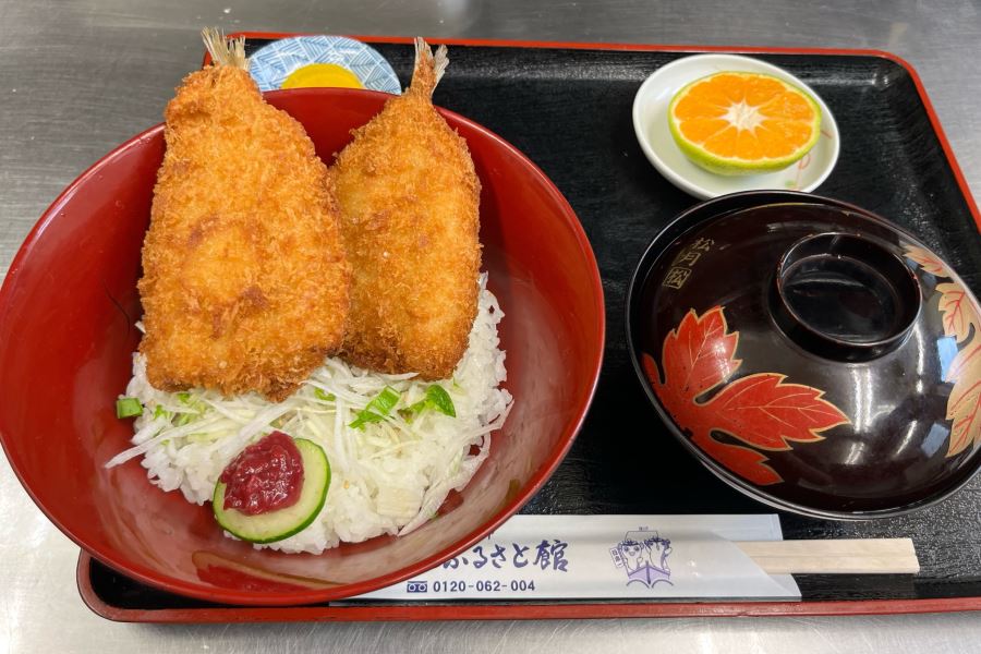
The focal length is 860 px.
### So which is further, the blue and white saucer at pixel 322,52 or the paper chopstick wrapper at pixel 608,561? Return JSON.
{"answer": "blue and white saucer"}

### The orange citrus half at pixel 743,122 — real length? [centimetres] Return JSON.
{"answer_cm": 6}

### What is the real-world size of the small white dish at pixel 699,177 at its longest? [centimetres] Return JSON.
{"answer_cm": 9}

